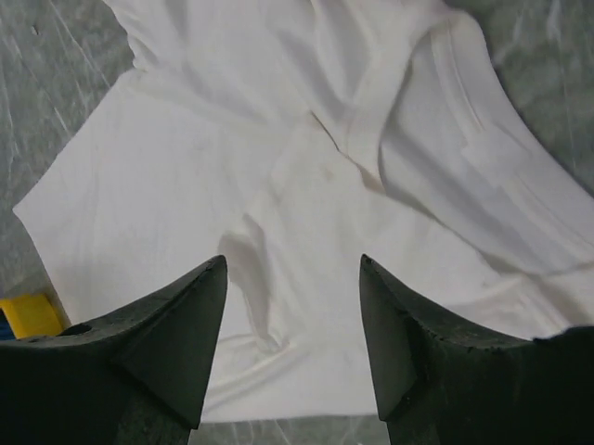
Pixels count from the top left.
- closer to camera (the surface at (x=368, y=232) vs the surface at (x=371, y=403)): surface at (x=368, y=232)
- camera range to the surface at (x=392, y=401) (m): 0.091
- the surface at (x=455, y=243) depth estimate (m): 0.240
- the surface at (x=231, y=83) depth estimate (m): 0.298
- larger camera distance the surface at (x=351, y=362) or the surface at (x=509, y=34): surface at (x=351, y=362)
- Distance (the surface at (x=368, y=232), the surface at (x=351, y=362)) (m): 0.120
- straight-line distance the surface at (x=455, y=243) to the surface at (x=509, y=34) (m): 0.125
